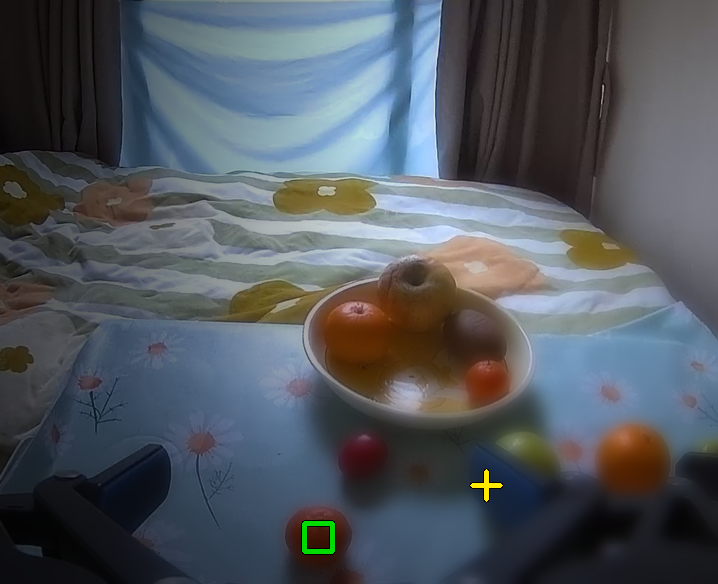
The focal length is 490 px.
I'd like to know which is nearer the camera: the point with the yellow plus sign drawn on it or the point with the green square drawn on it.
the point with the yellow plus sign drawn on it
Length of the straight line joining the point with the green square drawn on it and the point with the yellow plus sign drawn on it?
16.1 cm
